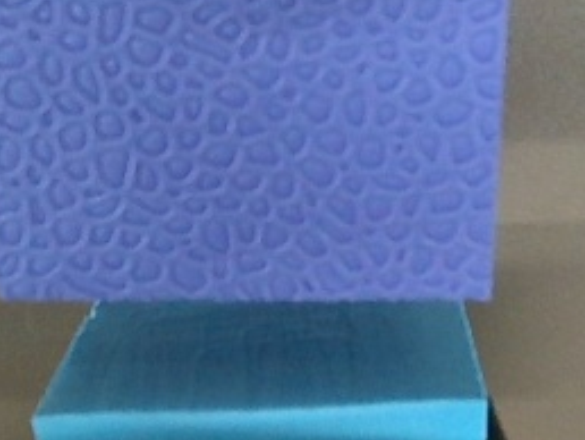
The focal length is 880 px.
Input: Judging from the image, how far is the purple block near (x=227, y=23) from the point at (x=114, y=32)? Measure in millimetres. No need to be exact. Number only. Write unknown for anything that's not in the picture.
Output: 13
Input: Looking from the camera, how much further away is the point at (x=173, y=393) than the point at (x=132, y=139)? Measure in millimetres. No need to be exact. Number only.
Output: 24
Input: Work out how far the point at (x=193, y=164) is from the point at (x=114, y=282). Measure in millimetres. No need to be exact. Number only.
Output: 19
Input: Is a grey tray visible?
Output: no
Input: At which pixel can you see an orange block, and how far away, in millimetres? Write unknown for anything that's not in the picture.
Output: unknown
